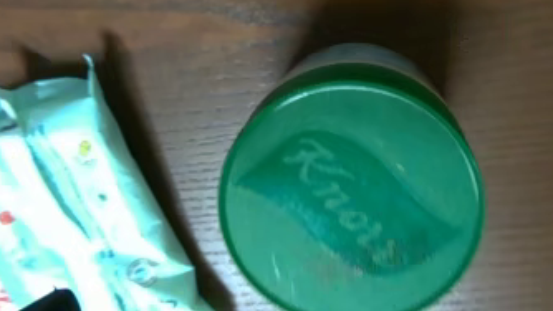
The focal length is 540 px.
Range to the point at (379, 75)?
Somewhere near 5.0 in.

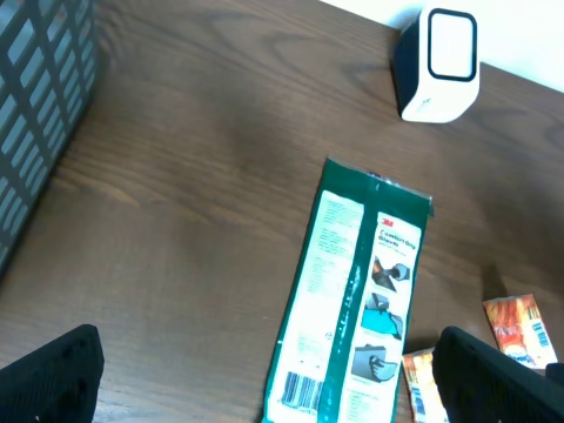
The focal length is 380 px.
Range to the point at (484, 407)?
Somewhere near 3.1 in.

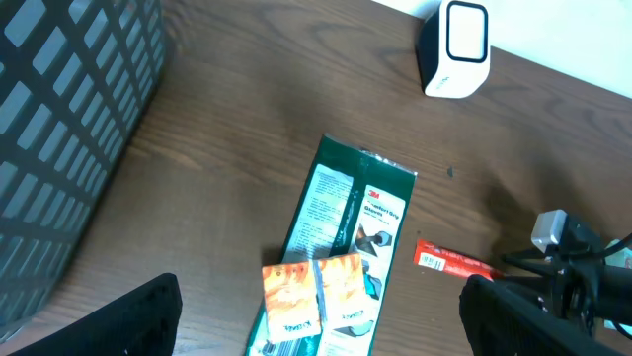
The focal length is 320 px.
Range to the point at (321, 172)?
Somewhere near 16.4 in.

